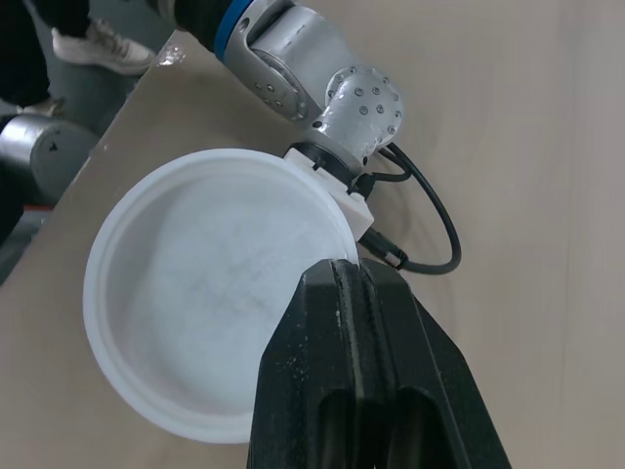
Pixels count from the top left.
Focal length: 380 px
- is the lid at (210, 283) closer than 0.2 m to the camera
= Yep
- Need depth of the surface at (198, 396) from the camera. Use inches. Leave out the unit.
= 4
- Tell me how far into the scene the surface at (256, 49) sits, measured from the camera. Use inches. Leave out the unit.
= 9
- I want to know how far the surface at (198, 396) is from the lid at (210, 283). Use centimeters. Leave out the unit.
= 3
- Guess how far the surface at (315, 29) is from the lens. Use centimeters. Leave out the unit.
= 23
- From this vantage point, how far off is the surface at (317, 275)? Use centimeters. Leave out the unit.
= 8
